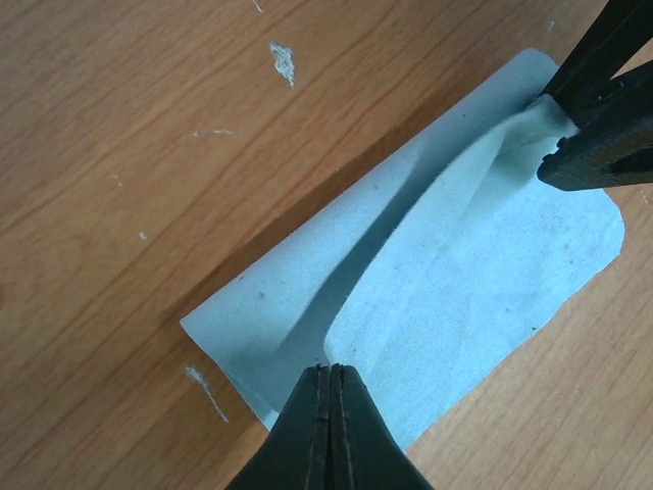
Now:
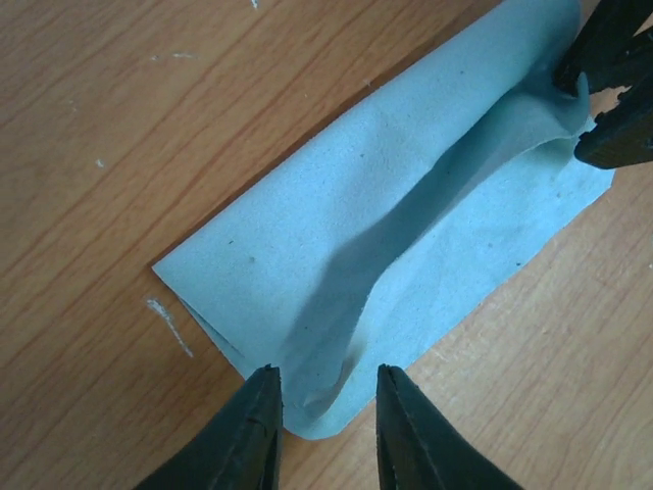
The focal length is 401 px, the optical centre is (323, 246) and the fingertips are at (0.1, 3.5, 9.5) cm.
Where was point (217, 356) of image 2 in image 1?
[252, 421]
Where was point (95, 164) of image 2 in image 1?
[138, 237]
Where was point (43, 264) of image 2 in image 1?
[87, 334]
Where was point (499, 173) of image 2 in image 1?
[517, 241]
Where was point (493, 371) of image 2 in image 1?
[509, 431]
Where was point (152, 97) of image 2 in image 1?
[193, 171]
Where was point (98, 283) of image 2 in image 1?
[139, 351]
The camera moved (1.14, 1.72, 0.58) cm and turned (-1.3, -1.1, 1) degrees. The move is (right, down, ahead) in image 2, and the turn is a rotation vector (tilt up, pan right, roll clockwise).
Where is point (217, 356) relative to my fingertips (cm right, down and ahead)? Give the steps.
In image 1: (252, 421)
Lens distortion: small
With the camera's turn undone = (252, 421) rotated by (1.3, 1.1, -1) degrees = (263, 411)
Disparity in y = 411 − 356 = 55 px
Pixels from centre = 411 − 246 = 165 px
Depth = (focal length × move down − pixels from centre × move ahead) ÷ disparity = (401 × 1.72 − 165 × 0.58) ÷ 55 = (689.72 − 95.7) ÷ 55 = 594.02 ÷ 55 = 10.8 cm
Right of the camera = (x − centre x) × depth ÷ focal length = (217 − 323) × 10.8 ÷ 401 = -2.9 cm
Down from the camera = (y − centre y) × depth ÷ focal length = (356 − 246) × 10.8 ÷ 401 = 3.0 cm
From the fingertips = (right, down, depth) − fingertips = (-2.9, 3.0, 10.8) − (0.1, 3.5, 9.5) = (-3.0, -0.5, 1.3) cm
Between the fingers? maybe
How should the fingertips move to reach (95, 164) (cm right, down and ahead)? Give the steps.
In image 1: (138, 237)
Lens distortion: small
With the camera's turn undone = (138, 237) rotated by (1.3, 1.1, -1) degrees = (147, 231)
Disparity in y = 231 − 164 = 67 px
Pixels from centre = 231 − 246 = -15 px
Depth = (focal length × move down − pixels from centre × move ahead) ÷ disparity = (401 × 1.72 − (-15) × 0.58) ÷ 67 = (689.72 − (-8.7)) ÷ 67 = 698.42 ÷ 67 = 10.4 cm
Right of the camera = (x − centre x) × depth ÷ focal length = (95 − 323) × 10.4 ÷ 401 = -5.9 cm
Down from the camera = (y − centre y) × depth ÷ focal length = (164 − 246) × 10.4 ÷ 401 = -2.1 cm
From the fingertips = (right, down, depth) − fingertips = (-5.9, -2.1, 10.4) − (0.1, 3.5, 9.5) = (-6.0, -5.6, 0.9) cm
Between the fingers? no
